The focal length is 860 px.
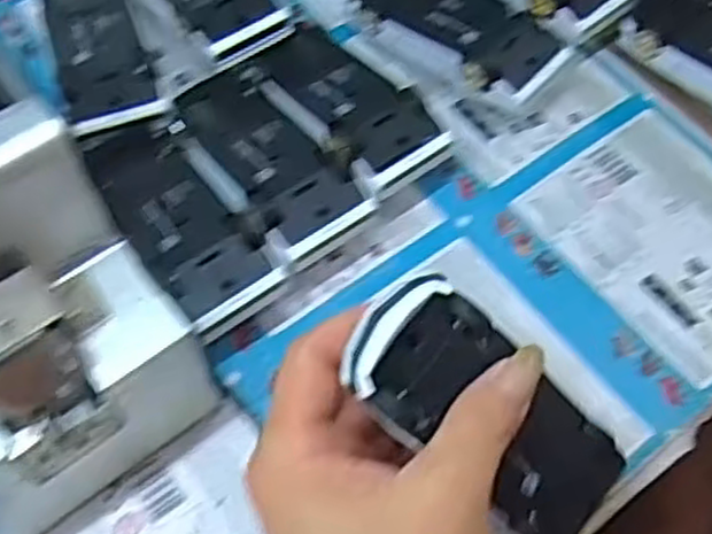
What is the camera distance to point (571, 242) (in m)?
0.44

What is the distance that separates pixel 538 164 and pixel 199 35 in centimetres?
19.5

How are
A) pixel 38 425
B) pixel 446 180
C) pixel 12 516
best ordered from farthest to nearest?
1. pixel 446 180
2. pixel 12 516
3. pixel 38 425

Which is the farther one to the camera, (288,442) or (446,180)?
(446,180)

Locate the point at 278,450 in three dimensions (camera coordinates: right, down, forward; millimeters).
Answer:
(-26, 61, 291)

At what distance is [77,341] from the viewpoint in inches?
12.99

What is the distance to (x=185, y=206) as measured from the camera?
1.353 feet

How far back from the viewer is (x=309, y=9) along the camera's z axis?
52.1 cm

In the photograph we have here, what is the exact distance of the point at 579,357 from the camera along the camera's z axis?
411mm

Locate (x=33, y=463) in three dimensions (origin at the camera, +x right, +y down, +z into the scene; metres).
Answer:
(-0.118, 0.072, 0.326)

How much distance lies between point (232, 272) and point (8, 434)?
11.7 cm

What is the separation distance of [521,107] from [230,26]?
16.3 centimetres

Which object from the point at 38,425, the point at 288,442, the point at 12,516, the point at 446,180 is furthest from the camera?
the point at 446,180

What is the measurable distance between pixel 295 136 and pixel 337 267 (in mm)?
69

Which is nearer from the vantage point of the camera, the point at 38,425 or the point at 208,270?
the point at 38,425

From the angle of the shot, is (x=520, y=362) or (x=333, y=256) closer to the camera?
(x=520, y=362)

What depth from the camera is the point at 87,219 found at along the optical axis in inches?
13.47

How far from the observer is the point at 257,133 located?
436 millimetres

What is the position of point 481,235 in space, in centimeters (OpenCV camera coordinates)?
(6.5, -1.6, 44.7)

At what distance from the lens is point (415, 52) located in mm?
479

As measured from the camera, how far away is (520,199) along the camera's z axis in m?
0.46

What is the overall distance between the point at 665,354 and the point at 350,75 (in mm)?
214

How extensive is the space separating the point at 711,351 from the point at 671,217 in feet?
0.26
